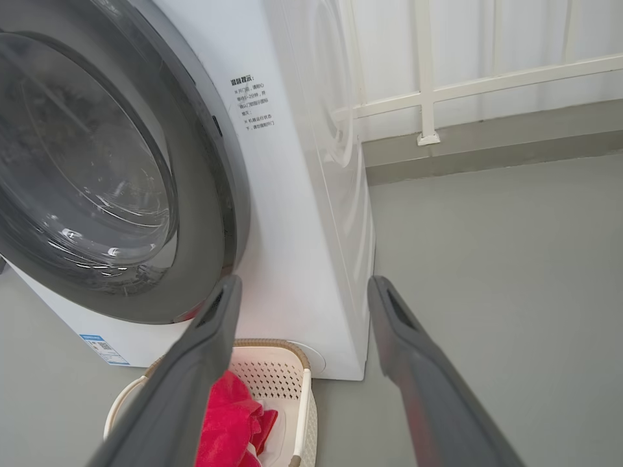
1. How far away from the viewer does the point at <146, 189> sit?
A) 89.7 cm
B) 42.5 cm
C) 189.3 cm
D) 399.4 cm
B)
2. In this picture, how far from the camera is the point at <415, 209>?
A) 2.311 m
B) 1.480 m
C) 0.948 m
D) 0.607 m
C)
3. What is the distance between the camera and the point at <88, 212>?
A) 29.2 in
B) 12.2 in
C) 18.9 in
C)
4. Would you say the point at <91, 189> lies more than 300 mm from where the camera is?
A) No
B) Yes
B)
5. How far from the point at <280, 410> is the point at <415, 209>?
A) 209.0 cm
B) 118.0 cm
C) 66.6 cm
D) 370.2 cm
C)
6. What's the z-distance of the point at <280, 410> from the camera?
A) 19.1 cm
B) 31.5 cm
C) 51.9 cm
C)
